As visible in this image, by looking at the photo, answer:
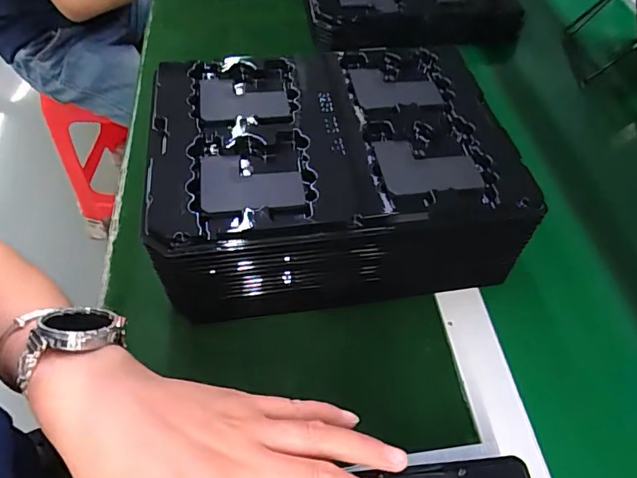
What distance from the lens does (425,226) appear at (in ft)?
1.138

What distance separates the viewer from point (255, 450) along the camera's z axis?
9.56 inches

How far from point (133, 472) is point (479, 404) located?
25.6 centimetres

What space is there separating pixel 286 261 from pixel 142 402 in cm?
14.3

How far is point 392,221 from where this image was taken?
340 millimetres

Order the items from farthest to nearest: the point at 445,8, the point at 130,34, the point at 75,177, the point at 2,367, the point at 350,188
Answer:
the point at 75,177 → the point at 130,34 → the point at 445,8 → the point at 350,188 → the point at 2,367

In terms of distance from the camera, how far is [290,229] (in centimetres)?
32.8

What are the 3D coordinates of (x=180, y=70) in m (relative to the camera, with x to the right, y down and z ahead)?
(-0.125, -0.153, 0.427)

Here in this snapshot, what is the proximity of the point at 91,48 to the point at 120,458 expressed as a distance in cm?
84.8

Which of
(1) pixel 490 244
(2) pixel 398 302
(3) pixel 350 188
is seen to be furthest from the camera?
(3) pixel 350 188

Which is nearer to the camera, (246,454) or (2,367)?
(246,454)

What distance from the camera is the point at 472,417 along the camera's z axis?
363 millimetres

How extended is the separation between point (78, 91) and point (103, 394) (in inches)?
33.98

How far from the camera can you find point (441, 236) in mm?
356

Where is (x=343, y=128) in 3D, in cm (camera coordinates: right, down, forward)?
(2.2, -9.8, 42.0)

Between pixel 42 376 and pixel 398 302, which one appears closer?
pixel 42 376

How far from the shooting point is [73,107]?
1.010 m

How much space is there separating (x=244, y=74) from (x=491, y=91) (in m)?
0.483

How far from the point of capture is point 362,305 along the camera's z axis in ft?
1.380

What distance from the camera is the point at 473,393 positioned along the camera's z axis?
374 mm

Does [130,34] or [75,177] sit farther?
[75,177]

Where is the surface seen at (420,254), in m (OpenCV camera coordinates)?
(0.080, 0.012, 0.371)
